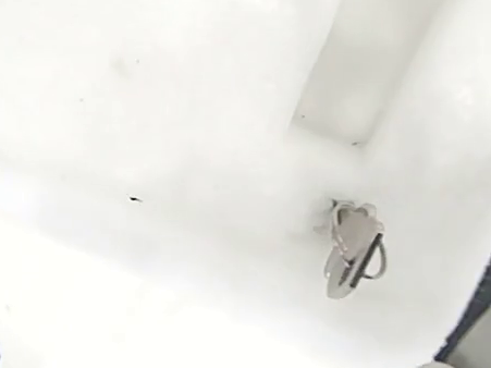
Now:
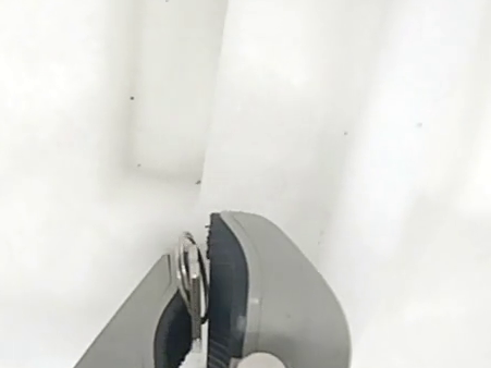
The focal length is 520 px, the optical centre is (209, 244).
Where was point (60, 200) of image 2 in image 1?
[244, 131]
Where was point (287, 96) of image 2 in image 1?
out of view
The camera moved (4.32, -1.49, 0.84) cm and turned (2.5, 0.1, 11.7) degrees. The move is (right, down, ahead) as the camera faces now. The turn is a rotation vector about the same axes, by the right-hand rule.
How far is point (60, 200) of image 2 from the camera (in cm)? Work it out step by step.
In image 1: (244, 131)
Lens distortion: small
With the camera's turn undone = (244, 131) rotated by (-2.5, -0.1, -11.7) degrees = (222, 150)
Disparity in x = 222 - 60 = 162 px
Pixels from centre = 222 - 209 = 13 px
Depth = (focal length · move right - pixels from centre · move ahead) / disparity = (520 · 4.32 - 13 · 0.84) / 162 = (2246.4 - 10.92) / 162 = 2235.48 / 162 = 13.8 cm
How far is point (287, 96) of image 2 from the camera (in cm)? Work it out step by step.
In image 1: out of view, so can't triangulate
Depth ≈ 11.7 cm
